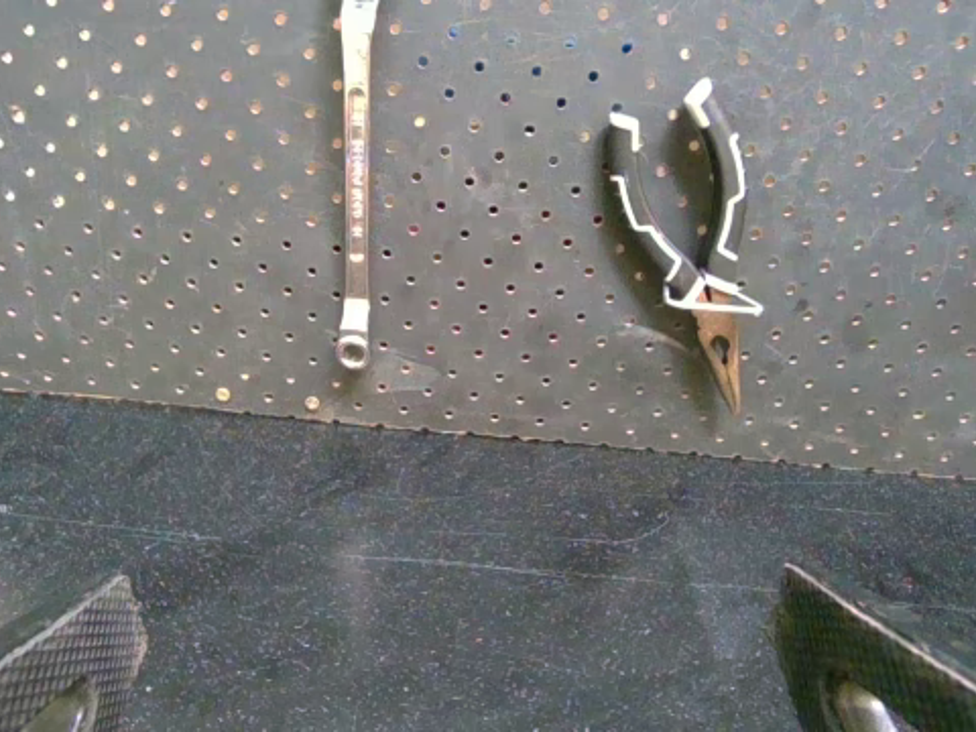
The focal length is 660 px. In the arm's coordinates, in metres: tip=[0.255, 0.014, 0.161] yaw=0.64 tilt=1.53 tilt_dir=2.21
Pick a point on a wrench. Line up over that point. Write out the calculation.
Wrench: at (354, 184)
Spot straight below the gripper: below the image
Error right in the image ≈ -0.059 m
Error up in the image ≈ 0.249 m
Image right, in the arm's axes = (cos(yaw), sin(yaw)) = (cos(0.64), sin(0.64)) = (0.802, 0.597)
Image up, in the arm's axes = (-sin(yaw), cos(yaw)) = (-0.597, 0.802)
Move = error right × image right + error up × image up = -0.059 × (0.802, 0.597) + 0.249 × (-0.597, 0.802) = (-0.196, 0.164) m
New position = tip + move = (0.255, 0.014) + (-0.196, 0.164) = (0.059, 0.178) m
Distance to move = √((-0.196)² + 0.164²) = 0.256 m
Lined up before moving (within 0.02 m)? 0.256 ≥ 0.02, so no
